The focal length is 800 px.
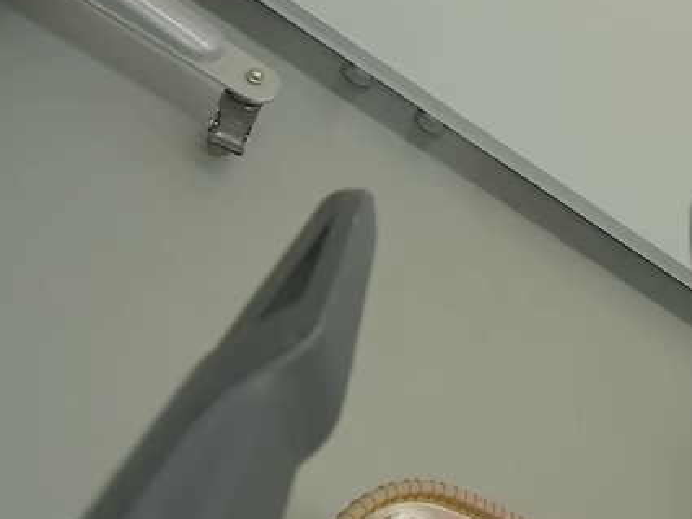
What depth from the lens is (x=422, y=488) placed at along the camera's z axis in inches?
17.91

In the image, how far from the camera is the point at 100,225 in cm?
64.1

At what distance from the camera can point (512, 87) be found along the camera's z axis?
0.736 metres

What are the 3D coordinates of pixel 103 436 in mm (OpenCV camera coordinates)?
(-150, 111, 562)

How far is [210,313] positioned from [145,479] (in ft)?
1.883

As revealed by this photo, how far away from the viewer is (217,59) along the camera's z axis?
2.230 feet

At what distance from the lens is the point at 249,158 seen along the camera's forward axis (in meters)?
0.738

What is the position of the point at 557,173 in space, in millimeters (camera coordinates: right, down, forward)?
(217, -88, 791)

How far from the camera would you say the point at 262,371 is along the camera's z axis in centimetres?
8.2

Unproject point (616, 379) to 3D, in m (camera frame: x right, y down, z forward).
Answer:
(0.277, 0.125, 0.797)

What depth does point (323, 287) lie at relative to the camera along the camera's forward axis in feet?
0.301

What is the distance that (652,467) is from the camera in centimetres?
75.3

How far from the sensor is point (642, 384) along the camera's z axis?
810 millimetres
